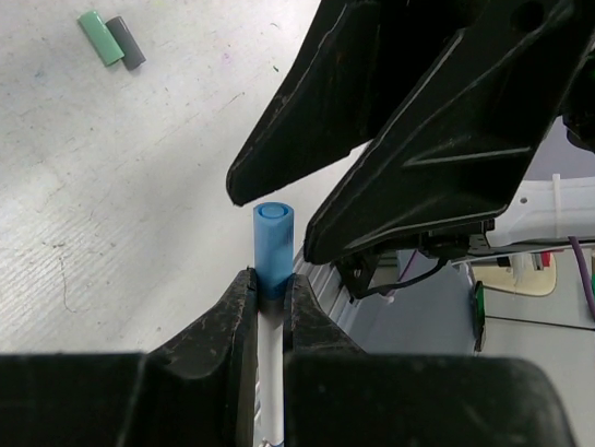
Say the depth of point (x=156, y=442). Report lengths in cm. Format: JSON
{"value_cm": 4}
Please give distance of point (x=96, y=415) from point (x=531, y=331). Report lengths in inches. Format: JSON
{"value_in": 115}
